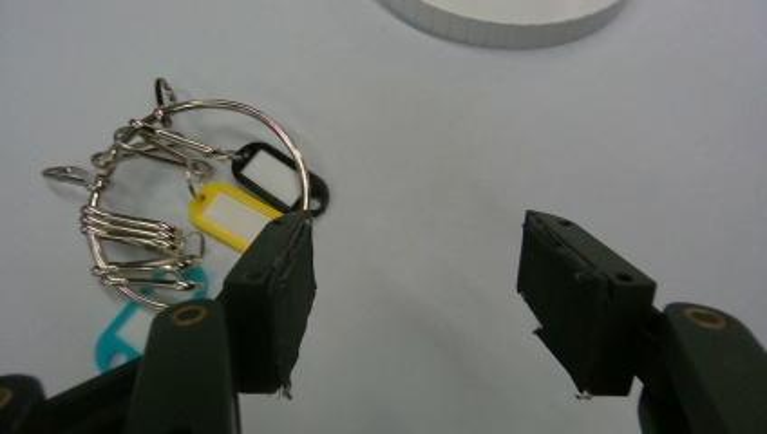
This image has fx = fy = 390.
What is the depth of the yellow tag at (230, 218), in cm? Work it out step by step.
Physical span ≈ 2.3 cm
Edges: (219, 240), (245, 192)
Span in pixels = √((245 − 219)² + (240 − 192)²) = 55 px
Depth = focal length × physical span / span in pixels = 390 × 2.3 / 55 = 16.3 cm
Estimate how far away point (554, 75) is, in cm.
20.4
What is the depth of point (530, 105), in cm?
19.6
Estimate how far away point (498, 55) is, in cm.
20.9
